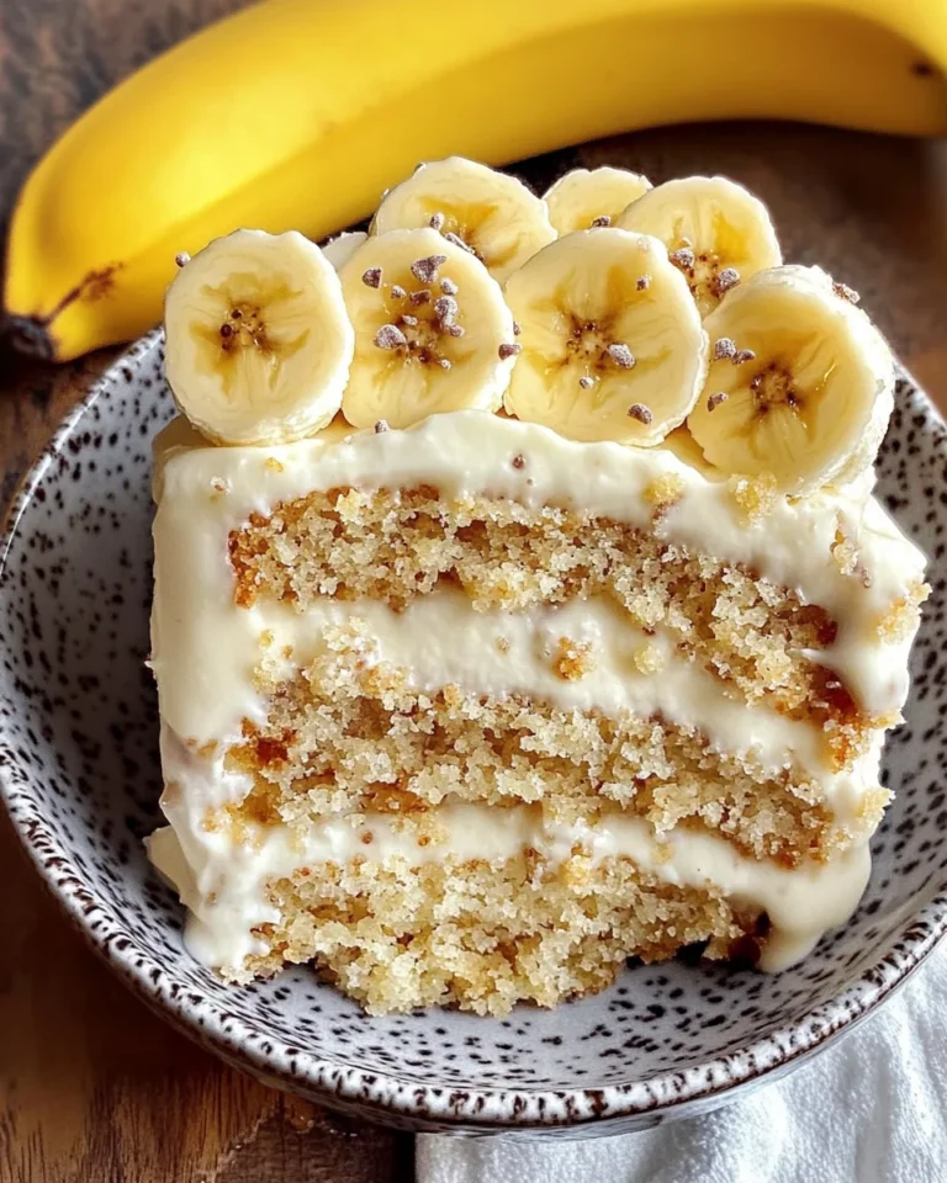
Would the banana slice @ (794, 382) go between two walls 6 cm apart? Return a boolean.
true
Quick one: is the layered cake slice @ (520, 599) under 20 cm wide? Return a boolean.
true
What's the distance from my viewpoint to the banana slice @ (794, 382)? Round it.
The banana slice @ (794, 382) sits about 28 cm away.
